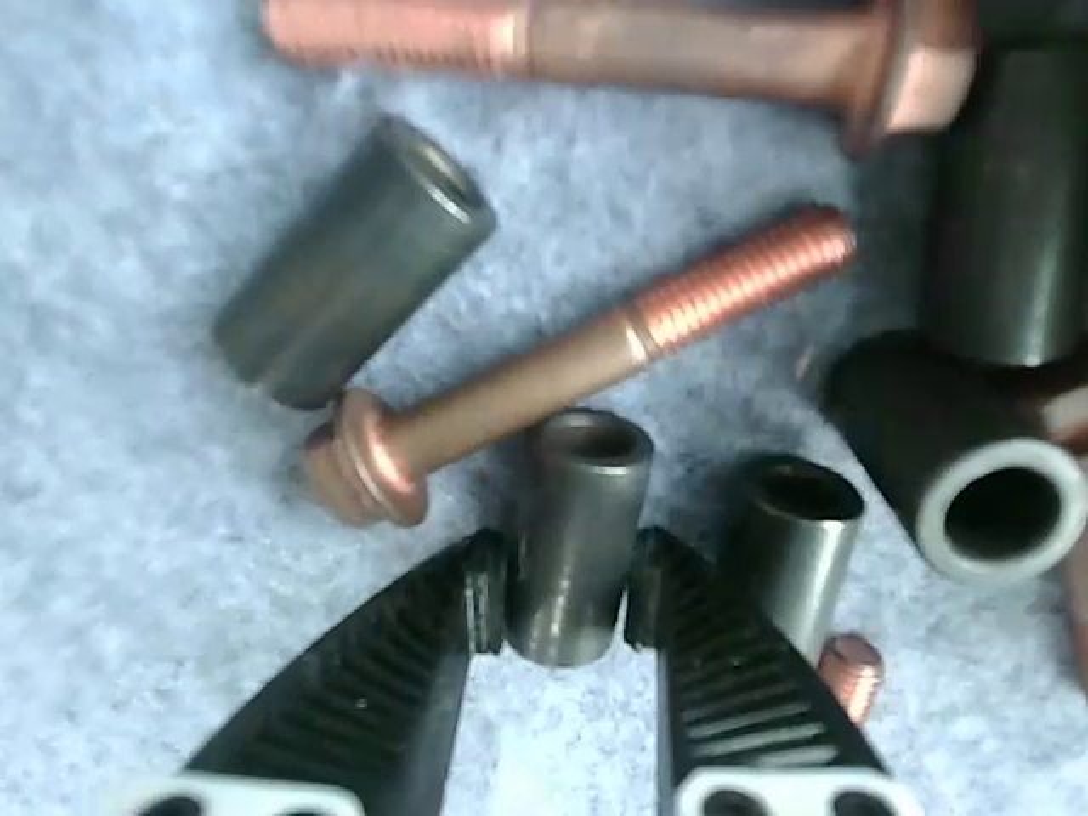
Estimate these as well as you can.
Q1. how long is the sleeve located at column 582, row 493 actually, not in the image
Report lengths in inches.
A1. Approximately 1.5 inches

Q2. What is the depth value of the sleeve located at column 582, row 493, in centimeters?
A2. Approximately 9.6 centimeters

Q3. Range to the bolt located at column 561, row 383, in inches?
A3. Approximately 3.8 inches

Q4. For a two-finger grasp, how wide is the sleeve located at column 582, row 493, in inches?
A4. Approximately 0.6 inches

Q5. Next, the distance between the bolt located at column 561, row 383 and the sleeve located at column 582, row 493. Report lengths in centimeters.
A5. Approximately 1.4 centimeters

